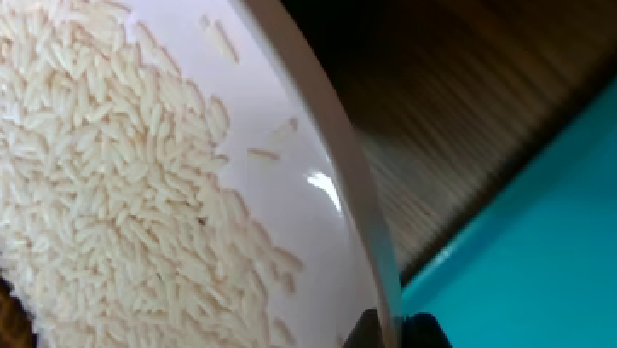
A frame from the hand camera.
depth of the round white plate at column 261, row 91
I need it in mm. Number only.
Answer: 105
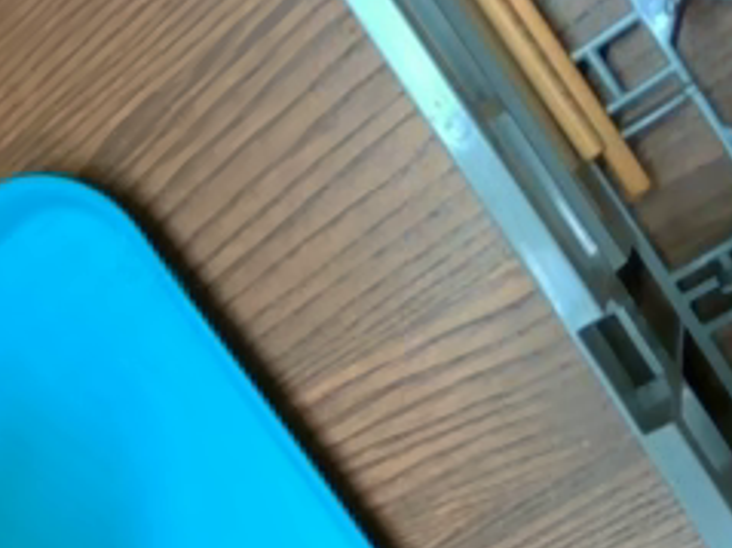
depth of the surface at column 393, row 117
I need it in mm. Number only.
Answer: 337
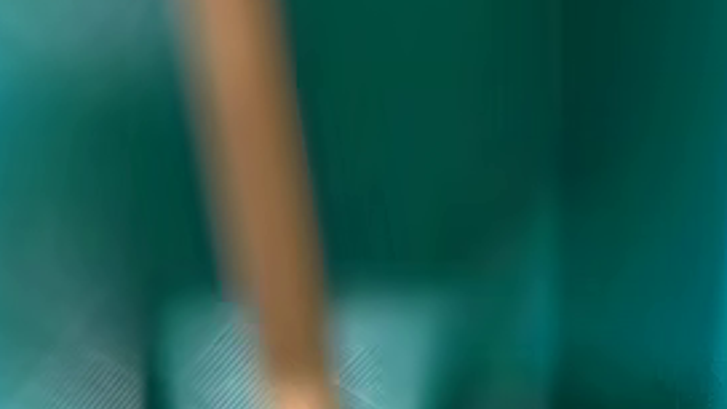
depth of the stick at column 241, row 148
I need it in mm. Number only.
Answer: 85
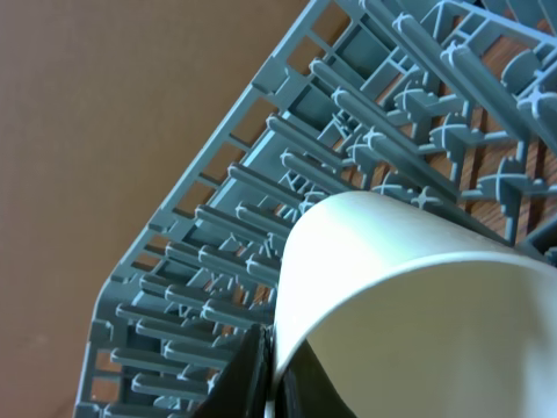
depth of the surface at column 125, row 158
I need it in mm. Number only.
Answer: 419
